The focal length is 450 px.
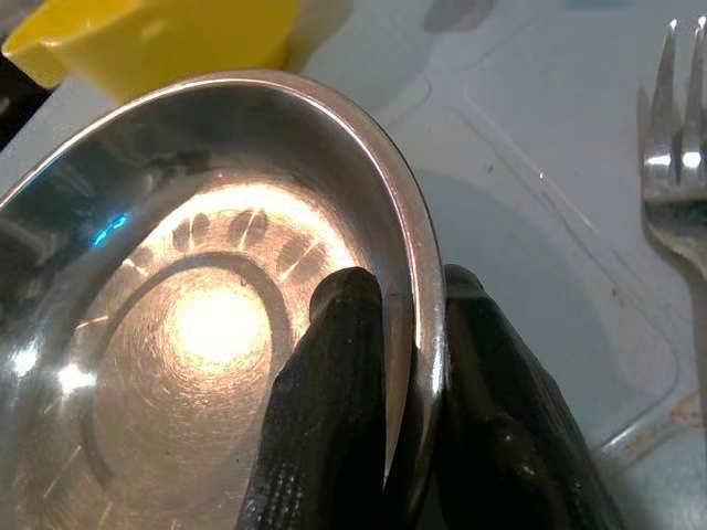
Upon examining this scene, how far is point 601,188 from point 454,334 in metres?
0.076

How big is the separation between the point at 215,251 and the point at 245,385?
4.8 centimetres

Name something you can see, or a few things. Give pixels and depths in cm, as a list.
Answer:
- fork (673,177): 10.4 cm

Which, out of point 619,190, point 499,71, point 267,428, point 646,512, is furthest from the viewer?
point 499,71

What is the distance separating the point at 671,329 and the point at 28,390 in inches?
7.38

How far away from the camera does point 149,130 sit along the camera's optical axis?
0.492 feet

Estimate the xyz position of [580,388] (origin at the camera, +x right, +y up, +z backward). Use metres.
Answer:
(0.049, -0.027, -0.095)

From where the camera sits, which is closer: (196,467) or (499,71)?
(196,467)

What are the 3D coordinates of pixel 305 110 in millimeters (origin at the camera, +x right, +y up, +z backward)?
(-12, 37, -110)

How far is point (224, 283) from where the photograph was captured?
0.458 feet

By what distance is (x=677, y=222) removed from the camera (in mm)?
100

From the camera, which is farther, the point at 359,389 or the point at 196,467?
the point at 196,467

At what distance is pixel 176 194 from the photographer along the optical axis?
161mm

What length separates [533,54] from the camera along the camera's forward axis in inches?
6.07

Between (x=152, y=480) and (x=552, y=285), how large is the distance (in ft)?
0.379

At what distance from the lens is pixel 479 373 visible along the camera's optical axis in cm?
6.1

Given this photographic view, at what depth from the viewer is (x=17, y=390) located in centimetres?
15.0

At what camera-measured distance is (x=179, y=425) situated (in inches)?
4.84
